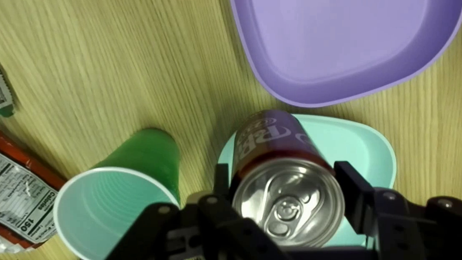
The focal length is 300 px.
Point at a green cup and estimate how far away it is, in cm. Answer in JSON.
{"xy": [101, 200], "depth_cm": 26.8}
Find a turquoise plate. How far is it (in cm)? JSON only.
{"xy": [346, 140], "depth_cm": 32.5}
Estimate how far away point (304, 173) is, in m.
0.147
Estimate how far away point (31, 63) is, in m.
0.286
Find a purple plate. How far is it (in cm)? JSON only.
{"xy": [333, 49], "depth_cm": 28.7}
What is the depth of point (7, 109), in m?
0.292
